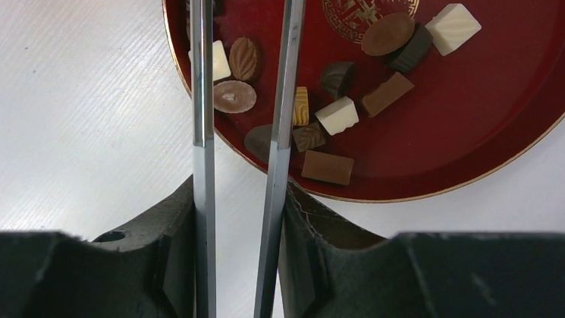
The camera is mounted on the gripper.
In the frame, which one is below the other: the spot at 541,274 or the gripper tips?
The spot at 541,274

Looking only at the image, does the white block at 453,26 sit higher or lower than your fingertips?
Higher

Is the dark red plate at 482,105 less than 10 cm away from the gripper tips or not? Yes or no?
No

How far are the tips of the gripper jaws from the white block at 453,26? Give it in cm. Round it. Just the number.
19

